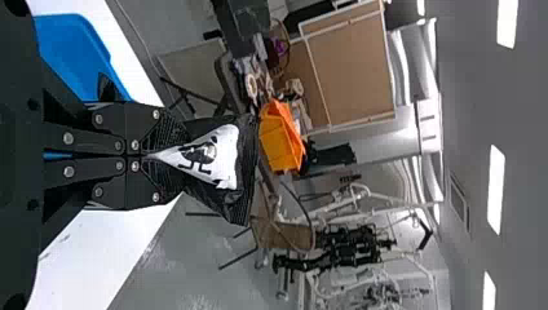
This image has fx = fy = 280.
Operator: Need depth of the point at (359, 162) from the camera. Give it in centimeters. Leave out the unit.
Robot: 521.7
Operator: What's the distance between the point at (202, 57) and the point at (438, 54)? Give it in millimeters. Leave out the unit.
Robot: 3672
